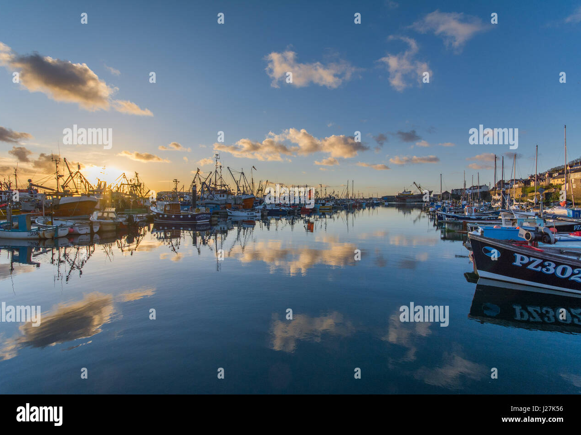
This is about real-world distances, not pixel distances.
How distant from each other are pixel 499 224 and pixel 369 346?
120 ft

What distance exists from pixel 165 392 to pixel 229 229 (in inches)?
1456

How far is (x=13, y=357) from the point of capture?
700cm

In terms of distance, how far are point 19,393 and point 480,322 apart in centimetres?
1274

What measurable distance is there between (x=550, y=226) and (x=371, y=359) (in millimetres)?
20591

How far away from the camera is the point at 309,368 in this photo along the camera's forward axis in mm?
6428

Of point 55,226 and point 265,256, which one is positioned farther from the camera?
point 55,226

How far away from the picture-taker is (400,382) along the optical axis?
5.96 meters

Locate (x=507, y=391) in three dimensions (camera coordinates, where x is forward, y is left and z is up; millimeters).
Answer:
(5752, -4664, -3755)

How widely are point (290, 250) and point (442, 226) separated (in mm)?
33168

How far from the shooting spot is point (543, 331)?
27.9ft

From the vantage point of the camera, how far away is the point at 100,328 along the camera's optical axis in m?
8.61

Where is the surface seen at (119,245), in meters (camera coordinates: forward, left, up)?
(26.23, 16.84, -2.74)

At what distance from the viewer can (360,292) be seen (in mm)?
12006

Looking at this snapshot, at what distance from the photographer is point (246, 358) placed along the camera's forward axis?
6857mm

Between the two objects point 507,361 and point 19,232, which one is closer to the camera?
point 507,361

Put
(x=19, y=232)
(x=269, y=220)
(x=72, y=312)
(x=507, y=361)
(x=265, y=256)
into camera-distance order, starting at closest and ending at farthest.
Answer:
(x=507, y=361) < (x=72, y=312) < (x=265, y=256) < (x=19, y=232) < (x=269, y=220)

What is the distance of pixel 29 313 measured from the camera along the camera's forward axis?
9836mm

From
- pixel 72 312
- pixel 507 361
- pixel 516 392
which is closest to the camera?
pixel 516 392

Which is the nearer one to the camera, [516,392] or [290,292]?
[516,392]

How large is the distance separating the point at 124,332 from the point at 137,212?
61.3 meters

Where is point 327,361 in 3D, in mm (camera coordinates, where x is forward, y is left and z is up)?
(6706, -936, -3642)

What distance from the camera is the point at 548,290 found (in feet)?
39.2
